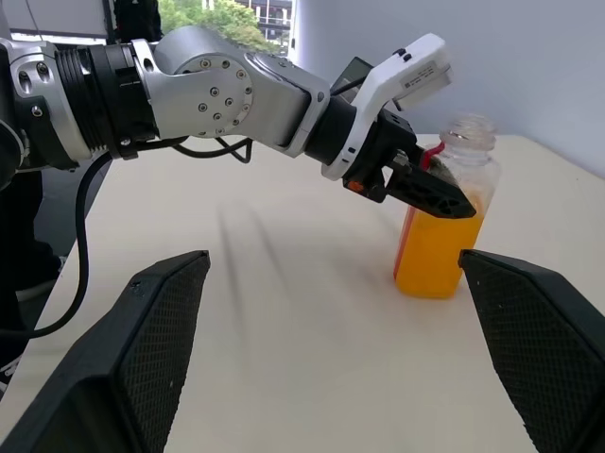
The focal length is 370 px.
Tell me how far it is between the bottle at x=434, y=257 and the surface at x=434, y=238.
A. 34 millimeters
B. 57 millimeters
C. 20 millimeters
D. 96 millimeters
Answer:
C.
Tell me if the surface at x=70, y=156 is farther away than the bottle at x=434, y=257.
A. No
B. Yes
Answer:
A.
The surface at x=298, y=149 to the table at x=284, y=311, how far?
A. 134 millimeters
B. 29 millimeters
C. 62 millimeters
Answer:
A.
